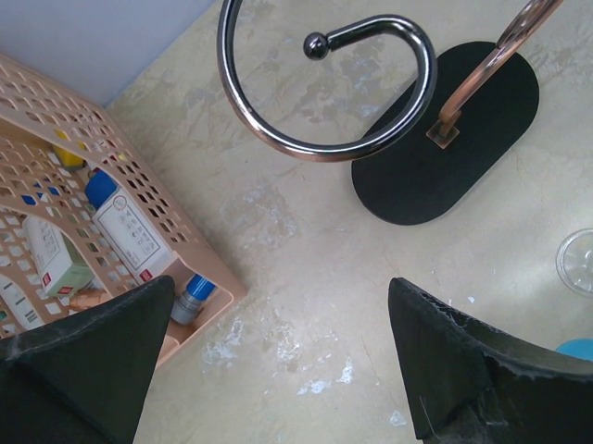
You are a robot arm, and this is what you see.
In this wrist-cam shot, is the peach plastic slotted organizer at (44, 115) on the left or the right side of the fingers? left
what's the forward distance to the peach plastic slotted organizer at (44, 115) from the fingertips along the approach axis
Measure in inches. 8.7
